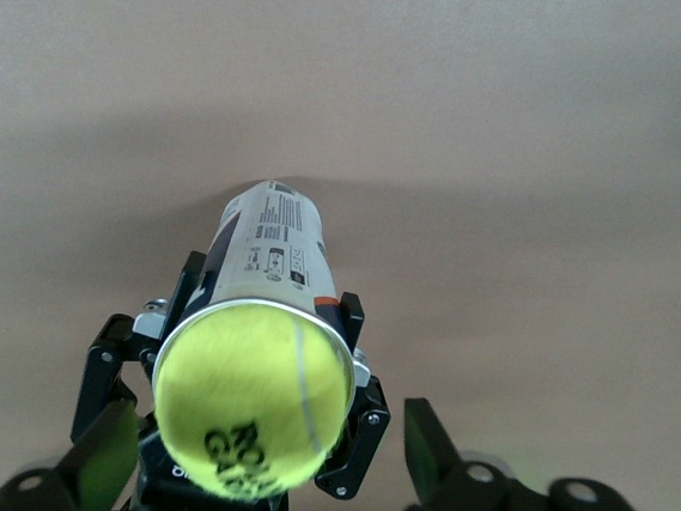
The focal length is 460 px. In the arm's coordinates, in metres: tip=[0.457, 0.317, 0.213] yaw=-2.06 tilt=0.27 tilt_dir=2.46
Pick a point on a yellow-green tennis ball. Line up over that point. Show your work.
Yellow-green tennis ball: pixel (251, 383)
Spot straight below the gripper: (270, 407)
Error right in the image ≈ -0.005 m
Error up in the image ≈ 0.013 m
Image right, in the arm's axes = (cos(yaw), sin(yaw)) = (cos(-2.06), sin(-2.06)) = (-0.470, -0.883)
Image up, in the arm's axes = (-sin(yaw), cos(yaw)) = (0.883, -0.470)
Move = error right × image right + error up × image up = -0.005 × (-0.470, -0.883) + 0.013 × (0.883, -0.470) = (0.014, -0.002) m
Target = tip + move = (0.457, 0.317) + (0.014, -0.002) = (0.471, 0.315) m
Length of the move = √(0.014² + (-0.002)²) = 0.014 m
Already lined up (within 0.02 m)? 0.014 < 0.02, so yes
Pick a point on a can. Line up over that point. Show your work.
Can: pixel (267, 257)
Spot straight below the gripper: (270, 407)
Error right in the image ≈ -0.005 m
Error up in the image ≈ 0.036 m
Image right, in the arm's axes = (cos(yaw), sin(yaw)) = (cos(-2.06), sin(-2.06)) = (-0.470, -0.883)
Image up, in the arm's axes = (-sin(yaw), cos(yaw)) = (0.883, -0.470)
Move = error right × image right + error up × image up = -0.005 × (-0.470, -0.883) + 0.036 × (0.883, -0.470) = (0.034, -0.013) m
Target = tip + move = (0.457, 0.317) + (0.034, -0.013) = (0.491, 0.304) m
Length of the move = √(0.034² + (-0.013)²) = 0.036 m
Already lined up (within 0.02 m)? 0.036 ≥ 0.02, so no
